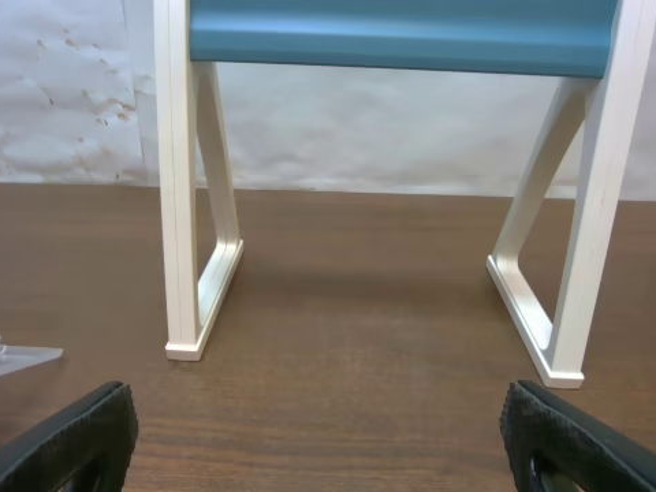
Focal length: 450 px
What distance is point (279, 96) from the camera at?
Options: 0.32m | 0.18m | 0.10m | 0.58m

0.58m

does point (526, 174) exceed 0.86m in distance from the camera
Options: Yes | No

No

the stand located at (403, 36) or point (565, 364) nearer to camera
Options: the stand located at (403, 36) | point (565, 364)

the stand located at (403, 36)

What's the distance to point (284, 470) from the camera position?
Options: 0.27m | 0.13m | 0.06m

0.27m

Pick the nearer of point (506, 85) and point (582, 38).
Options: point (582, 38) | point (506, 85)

point (582, 38)

